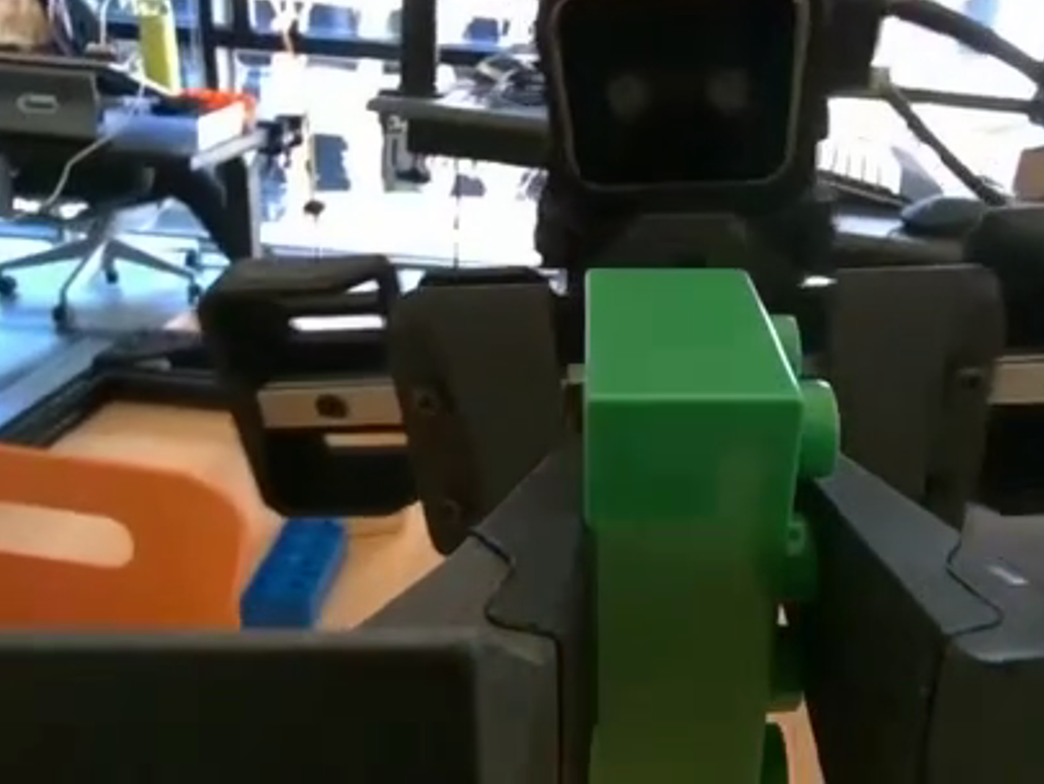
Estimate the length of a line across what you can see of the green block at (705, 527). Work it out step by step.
True size ≈ 2.0 cm
Endpoints: (589, 527), (790, 527)
Apparent size = 790 - 589 = 201 px
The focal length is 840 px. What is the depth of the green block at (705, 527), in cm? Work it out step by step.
Distance from the camera = focal length * true size / apparent size = 840 * 2.0 / 201 = 8.4 cm
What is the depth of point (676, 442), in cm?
7.8
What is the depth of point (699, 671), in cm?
8.6
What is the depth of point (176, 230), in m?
2.764
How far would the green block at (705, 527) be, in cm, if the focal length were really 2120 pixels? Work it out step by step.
Distance from the camera = focal length * true size / apparent size = 2120 * 2.0 / 201 = 21.1 cm
